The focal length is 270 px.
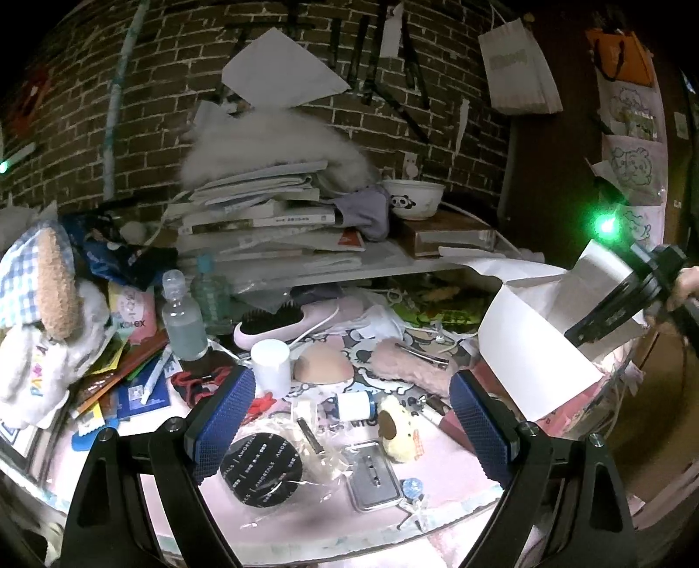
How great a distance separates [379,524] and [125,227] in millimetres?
582

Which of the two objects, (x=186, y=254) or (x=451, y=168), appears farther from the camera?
(x=451, y=168)

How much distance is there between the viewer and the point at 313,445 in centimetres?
20.2

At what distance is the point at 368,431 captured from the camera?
23.9 centimetres

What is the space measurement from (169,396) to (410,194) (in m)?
0.436

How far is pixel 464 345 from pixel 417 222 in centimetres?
21.3

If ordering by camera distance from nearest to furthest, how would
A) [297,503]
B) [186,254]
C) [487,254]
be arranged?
[297,503], [186,254], [487,254]

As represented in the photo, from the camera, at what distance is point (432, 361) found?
287mm

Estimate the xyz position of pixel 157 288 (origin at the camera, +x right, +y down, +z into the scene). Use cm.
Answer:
(-26.8, -1.3, 30.7)

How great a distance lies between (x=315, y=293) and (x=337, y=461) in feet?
0.804

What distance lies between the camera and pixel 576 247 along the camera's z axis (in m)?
0.476

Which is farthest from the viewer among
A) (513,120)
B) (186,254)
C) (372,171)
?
(513,120)

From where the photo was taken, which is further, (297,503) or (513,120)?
(513,120)

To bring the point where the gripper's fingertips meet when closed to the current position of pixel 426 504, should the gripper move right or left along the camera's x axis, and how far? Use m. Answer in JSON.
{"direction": "right", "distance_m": 0.065}

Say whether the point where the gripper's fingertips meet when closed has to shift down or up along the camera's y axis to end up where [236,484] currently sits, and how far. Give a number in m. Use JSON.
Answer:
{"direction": "down", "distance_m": 0.105}

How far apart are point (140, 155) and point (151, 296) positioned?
498mm

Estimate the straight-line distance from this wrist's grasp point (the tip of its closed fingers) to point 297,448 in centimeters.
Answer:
12.7

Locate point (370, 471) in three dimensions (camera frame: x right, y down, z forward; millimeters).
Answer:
(18, 149, 195)

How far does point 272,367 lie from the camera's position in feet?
0.783

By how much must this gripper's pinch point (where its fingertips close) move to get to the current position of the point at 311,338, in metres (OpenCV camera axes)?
(-0.050, 0.021, 0.229)

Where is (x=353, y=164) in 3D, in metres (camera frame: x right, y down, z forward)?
(0.009, -0.261, 0.482)

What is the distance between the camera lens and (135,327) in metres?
0.266

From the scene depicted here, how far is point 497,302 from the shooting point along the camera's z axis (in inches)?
9.92

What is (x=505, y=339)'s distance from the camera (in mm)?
229

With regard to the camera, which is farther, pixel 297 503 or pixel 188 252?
pixel 188 252

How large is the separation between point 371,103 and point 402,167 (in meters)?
0.199

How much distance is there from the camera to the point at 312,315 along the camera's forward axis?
358 millimetres
